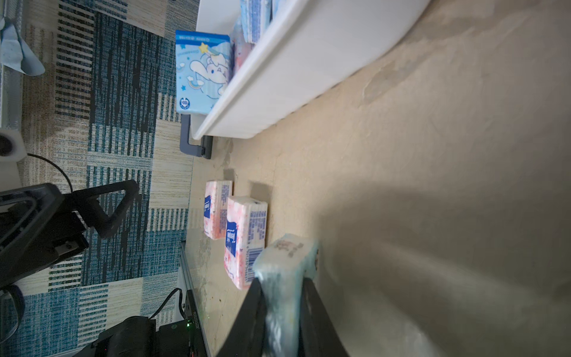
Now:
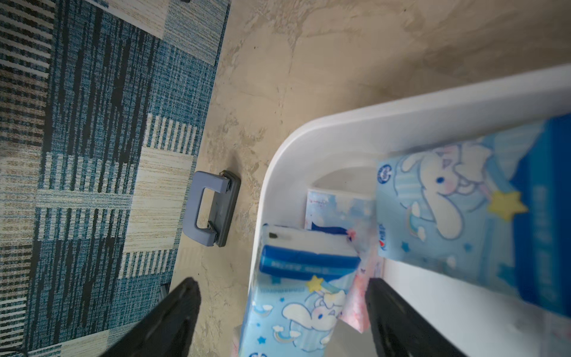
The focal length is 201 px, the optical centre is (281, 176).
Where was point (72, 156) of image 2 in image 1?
[108, 126]
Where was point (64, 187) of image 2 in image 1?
[104, 150]
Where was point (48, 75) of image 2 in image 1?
[91, 69]
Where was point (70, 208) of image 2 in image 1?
[109, 167]
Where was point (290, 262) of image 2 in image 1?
[188, 35]
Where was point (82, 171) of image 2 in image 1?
[115, 138]
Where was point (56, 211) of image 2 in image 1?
[99, 169]
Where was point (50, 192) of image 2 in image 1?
[95, 154]
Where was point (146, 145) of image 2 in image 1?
[159, 118]
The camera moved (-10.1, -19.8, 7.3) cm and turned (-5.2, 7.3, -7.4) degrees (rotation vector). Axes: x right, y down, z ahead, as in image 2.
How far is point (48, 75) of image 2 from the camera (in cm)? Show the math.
Match in image 1: (91, 69)
Lens distortion: small, but non-square pixels can throw off triangulation
Estimated depth ~ 34.0 cm
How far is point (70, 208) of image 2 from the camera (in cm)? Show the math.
Match in image 1: (109, 167)
Lens distortion: small
Without the rotation = (109, 167) rotated by (5.2, -7.3, 7.4) degrees = (60, 119)
Parallax in y = 119 - 208 = -89 px
Pixels from centre = 119 - 176 = -57 px
Depth = (focal length * move down - pixels from centre * move ahead) / parallax = (201 * (-19.8) - (-57) * 7.3) / (-89) = (-3979.8 - (-416.1)) / (-89) = -3563.7 / (-89) = 40.0 cm
